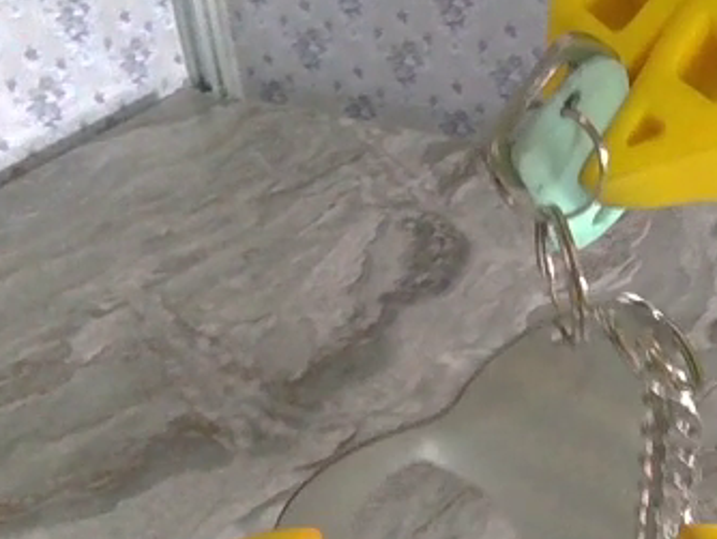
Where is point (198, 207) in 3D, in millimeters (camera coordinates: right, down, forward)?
(-126, -50, 704)

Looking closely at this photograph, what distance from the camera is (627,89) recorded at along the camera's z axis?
12.2 cm

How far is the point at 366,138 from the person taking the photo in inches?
30.83

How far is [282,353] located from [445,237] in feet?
0.537

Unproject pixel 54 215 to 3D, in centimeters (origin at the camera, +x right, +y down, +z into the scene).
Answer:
(-24.0, -4.3, 71.6)

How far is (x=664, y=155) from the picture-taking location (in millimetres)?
120

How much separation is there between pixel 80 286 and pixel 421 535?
0.332 metres

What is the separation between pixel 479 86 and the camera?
82.6cm

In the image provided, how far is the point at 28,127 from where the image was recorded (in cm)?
82.5

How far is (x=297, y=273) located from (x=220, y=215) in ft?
0.371

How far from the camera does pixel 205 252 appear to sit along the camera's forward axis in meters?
0.645

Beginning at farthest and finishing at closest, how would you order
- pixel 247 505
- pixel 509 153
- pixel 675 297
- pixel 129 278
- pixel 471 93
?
pixel 471 93
pixel 129 278
pixel 675 297
pixel 247 505
pixel 509 153

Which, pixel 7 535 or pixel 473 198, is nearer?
pixel 7 535

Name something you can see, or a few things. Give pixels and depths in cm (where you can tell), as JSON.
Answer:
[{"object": "key", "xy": [561, 166], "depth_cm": 12.4}, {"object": "worktop", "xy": [110, 301], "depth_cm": 60.5}, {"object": "keyring", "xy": [651, 441]}]

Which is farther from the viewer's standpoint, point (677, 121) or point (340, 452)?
point (340, 452)

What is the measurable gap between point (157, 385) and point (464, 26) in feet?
1.522

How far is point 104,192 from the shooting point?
741 mm

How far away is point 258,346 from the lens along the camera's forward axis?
21.48 inches
